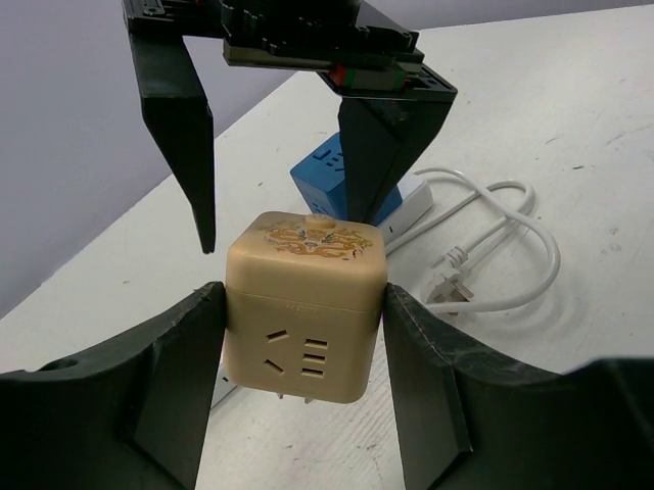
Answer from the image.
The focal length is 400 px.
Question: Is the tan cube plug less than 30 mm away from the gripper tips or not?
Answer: yep

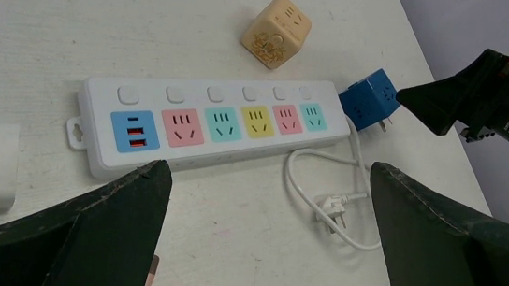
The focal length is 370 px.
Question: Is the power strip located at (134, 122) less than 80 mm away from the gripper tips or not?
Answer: nope

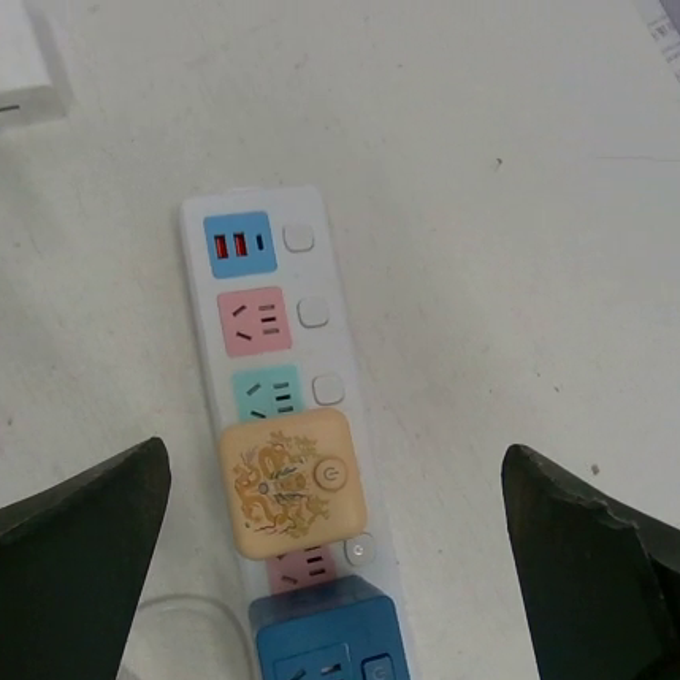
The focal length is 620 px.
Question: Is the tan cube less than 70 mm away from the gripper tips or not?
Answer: nope

